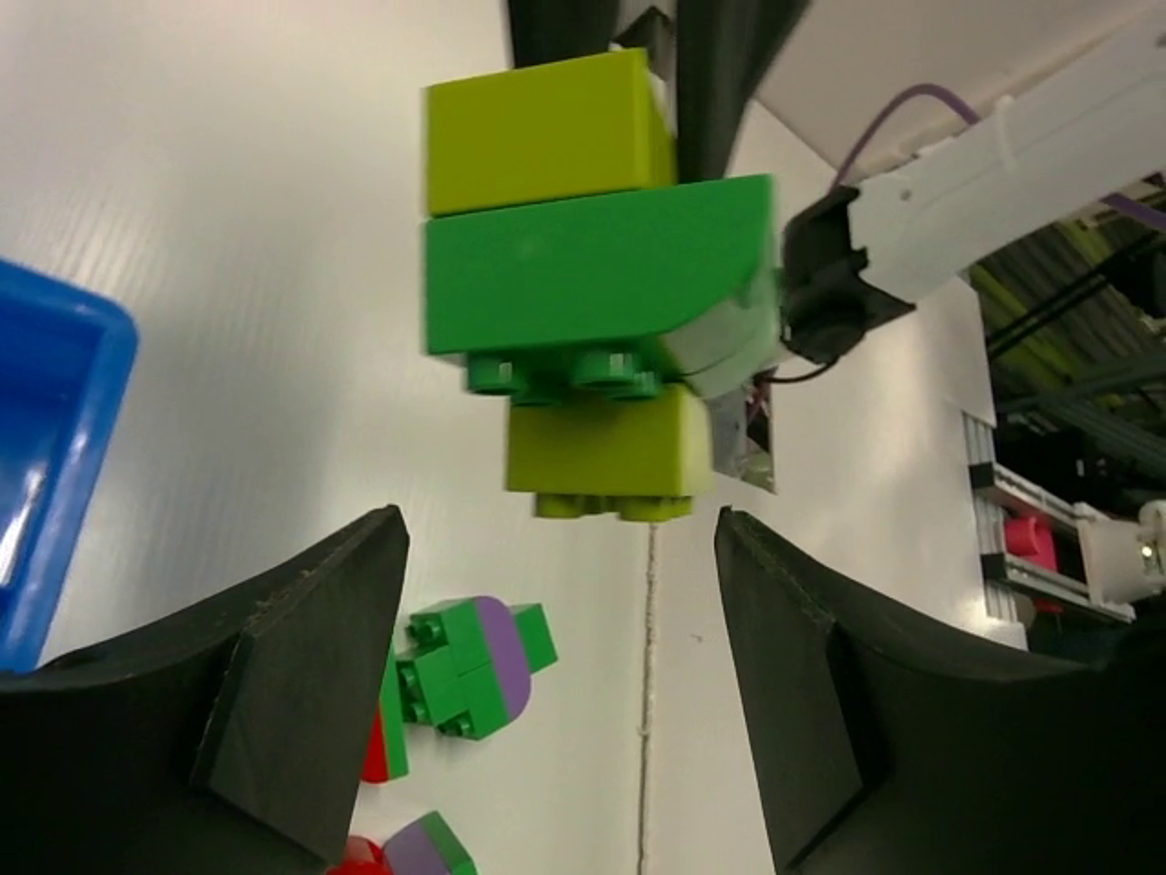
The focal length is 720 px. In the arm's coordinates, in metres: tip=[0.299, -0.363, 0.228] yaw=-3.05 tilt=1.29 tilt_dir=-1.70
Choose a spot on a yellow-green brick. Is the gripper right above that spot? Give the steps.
Yellow-green brick: pixel (552, 132)
Spot straight below the gripper: (557, 526)
Offset right in the image: about -0.041 m
Offset up in the image: about 0.037 m
Image right, in the arm's axes = (cos(yaw), sin(yaw)) = (cos(-3.05), sin(-3.05)) = (-0.996, -0.091)
Image up, in the arm's axes = (-sin(yaw), cos(yaw)) = (0.091, -0.996)
Move = offset right * image right + offset up * image up = -0.041 * (-0.996, -0.091) + 0.037 * (0.091, -0.996) = (0.044, -0.033) m
Target = tip + move = (0.299, -0.363) + (0.044, -0.033) = (0.343, -0.396) m
Distance to move = sqrt(0.044^2 + (-0.033)^2) = 0.055 m
Lined up (within 0.02 m)? 0.055 >= 0.02, so no
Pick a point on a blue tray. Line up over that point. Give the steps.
Blue tray: pixel (66, 341)
Spot straight below the gripper: (557, 526)
Offset right in the image: about -0.094 m
Offset up in the image: about 0.077 m
Image right, in the arm's axes = (cos(yaw), sin(yaw)) = (cos(-3.05), sin(-3.05)) = (-0.996, -0.091)
Image up, in the arm's axes = (-sin(yaw), cos(yaw)) = (0.091, -0.996)
Move = offset right * image right + offset up * image up = -0.094 * (-0.996, -0.091) + 0.077 * (0.091, -0.996) = (0.101, -0.068) m
Target = tip + move = (0.299, -0.363) + (0.101, -0.068) = (0.400, -0.431) m
Distance to move = sqrt(0.101^2 + (-0.068)^2) = 0.122 m
Lined up before the move (within 0.02 m)? 0.122 >= 0.02, so no
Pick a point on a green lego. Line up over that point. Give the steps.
Green lego: pixel (625, 292)
Spot straight below the gripper: (557, 526)
Offset right in the image: about -0.032 m, ignoring height (the point only appears right of the landing spot because of the viewpoint)
Offset up in the image: about 0.015 m
Image right, in the arm's axes = (cos(yaw), sin(yaw)) = (cos(-3.05), sin(-3.05)) = (-0.996, -0.091)
Image up, in the arm's axes = (-sin(yaw), cos(yaw)) = (0.091, -0.996)
Move = offset right * image right + offset up * image up = -0.032 * (-0.996, -0.091) + 0.015 * (0.091, -0.996) = (0.033, -0.012) m
Target = tip + move = (0.299, -0.363) + (0.033, -0.012) = (0.332, -0.375) m
Distance to move = sqrt(0.033^2 + (-0.012)^2) = 0.035 m
Lined up before the move (within 0.02 m)? 0.035 >= 0.02, so no
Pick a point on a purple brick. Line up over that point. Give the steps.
Purple brick: pixel (503, 642)
Spot straight below the gripper: (557, 526)
Offset right in the image: about 0.104 m, ignoring height (the point only appears left of the landing spot because of the viewpoint)
Offset up in the image: about -0.008 m
Image right, in the arm's axes = (cos(yaw), sin(yaw)) = (cos(-3.05), sin(-3.05)) = (-0.996, -0.091)
Image up, in the arm's axes = (-sin(yaw), cos(yaw)) = (0.091, -0.996)
Move = offset right * image right + offset up * image up = 0.104 * (-0.996, -0.091) + (-0.008) * (0.091, -0.996) = (-0.104, -0.001) m
Target = tip + move = (0.299, -0.363) + (-0.104, -0.001) = (0.195, -0.364) m
Distance to move = sqrt((-0.104)^2 + (-0.001)^2) = 0.104 m
Lined up before the move (within 0.02 m)? 0.104 >= 0.02, so no
